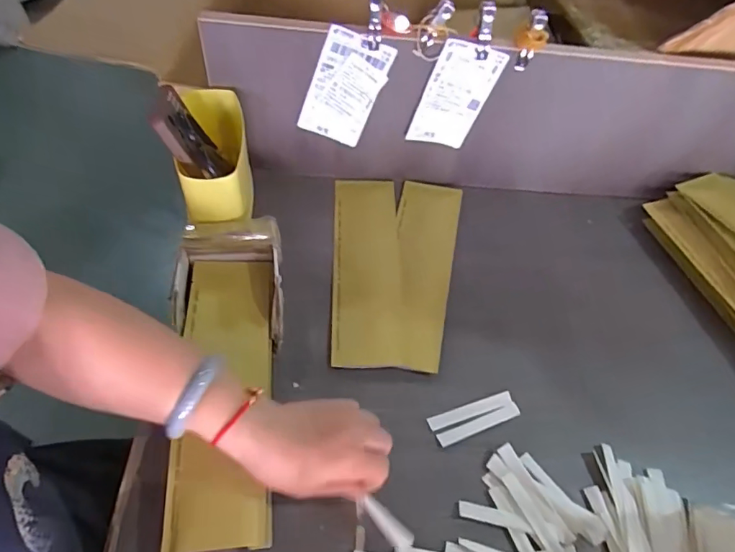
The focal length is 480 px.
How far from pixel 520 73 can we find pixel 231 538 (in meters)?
0.535

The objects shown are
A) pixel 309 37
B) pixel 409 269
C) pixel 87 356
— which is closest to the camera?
pixel 87 356

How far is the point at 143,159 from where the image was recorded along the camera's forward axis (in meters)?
1.429

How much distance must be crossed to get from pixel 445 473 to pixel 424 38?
43.8 centimetres

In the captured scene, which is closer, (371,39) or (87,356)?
(87,356)

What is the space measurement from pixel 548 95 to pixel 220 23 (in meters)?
0.374

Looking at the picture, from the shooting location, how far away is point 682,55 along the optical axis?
0.540m

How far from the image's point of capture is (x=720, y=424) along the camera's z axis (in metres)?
0.536

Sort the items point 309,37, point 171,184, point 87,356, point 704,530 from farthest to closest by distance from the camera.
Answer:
1. point 171,184
2. point 309,37
3. point 704,530
4. point 87,356

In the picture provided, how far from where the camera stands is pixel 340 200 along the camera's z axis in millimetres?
632

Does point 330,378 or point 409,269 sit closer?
point 330,378

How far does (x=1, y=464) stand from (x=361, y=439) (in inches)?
9.03

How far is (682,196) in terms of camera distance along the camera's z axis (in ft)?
2.093

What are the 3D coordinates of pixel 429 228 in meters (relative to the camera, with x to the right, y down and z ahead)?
(0.078, -0.061, 0.612)

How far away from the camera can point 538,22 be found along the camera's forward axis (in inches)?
19.43

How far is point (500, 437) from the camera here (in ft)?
1.554

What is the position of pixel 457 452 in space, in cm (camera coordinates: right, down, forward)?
(8.6, 16.8, 46.2)

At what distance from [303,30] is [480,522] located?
510 mm

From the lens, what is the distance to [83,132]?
1.522m

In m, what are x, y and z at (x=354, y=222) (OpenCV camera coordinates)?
(-0.017, -0.069, 0.625)

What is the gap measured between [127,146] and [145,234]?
0.291 m

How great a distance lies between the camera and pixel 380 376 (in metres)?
0.500

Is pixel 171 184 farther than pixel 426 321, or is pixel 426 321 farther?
pixel 171 184
